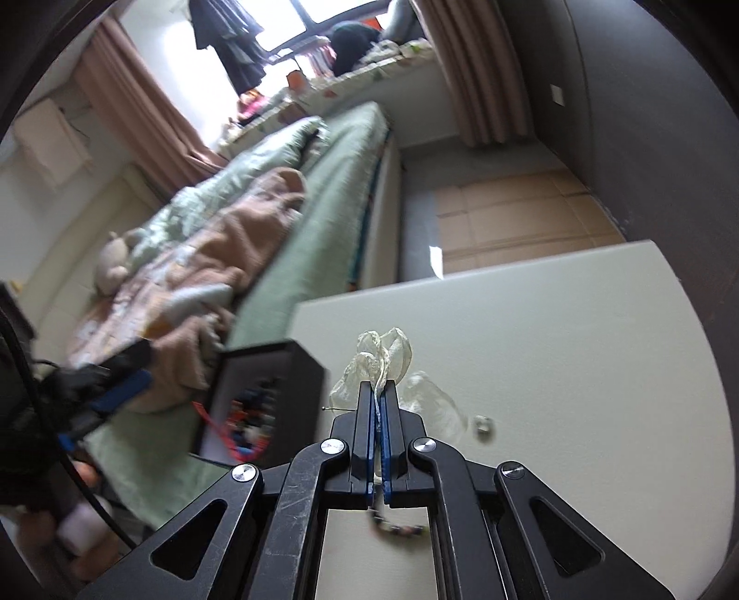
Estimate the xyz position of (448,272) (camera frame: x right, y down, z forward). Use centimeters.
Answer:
(24.1, -14.5, 89.5)

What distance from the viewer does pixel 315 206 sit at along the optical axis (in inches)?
21.35

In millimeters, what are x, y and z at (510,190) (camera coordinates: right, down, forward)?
(577, -536, 1016)

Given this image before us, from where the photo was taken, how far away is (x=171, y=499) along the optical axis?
0.243 m

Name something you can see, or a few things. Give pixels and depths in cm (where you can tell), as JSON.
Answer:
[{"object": "box", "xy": [273, 383]}, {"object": "table", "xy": [578, 346], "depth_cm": 18.3}, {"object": "bead bracelet", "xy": [397, 529]}, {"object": "thin white pouch", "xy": [386, 353]}]

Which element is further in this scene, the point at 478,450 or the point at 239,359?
the point at 239,359

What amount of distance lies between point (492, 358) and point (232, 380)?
0.830 ft

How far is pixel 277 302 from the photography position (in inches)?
15.01

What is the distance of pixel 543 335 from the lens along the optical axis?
0.669 ft

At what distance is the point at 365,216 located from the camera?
0.711 metres

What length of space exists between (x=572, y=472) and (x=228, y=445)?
0.281 m

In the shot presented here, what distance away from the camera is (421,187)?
1.277 m

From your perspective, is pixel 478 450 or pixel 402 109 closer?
pixel 478 450

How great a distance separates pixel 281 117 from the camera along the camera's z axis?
1.336 meters

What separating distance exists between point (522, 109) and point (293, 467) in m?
1.705

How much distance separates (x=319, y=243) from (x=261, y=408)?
0.986 feet

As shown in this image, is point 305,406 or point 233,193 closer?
point 305,406

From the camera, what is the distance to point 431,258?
0.961 m
